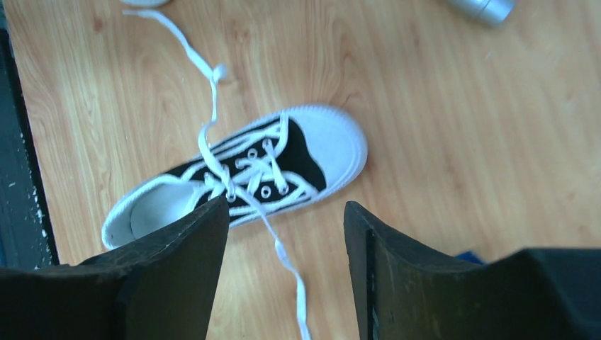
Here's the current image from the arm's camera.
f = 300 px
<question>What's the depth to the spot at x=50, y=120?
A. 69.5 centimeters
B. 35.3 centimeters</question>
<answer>B</answer>
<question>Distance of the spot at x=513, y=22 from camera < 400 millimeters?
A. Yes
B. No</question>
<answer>A</answer>
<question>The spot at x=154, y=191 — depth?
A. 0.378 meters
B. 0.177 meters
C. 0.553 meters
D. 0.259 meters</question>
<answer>D</answer>
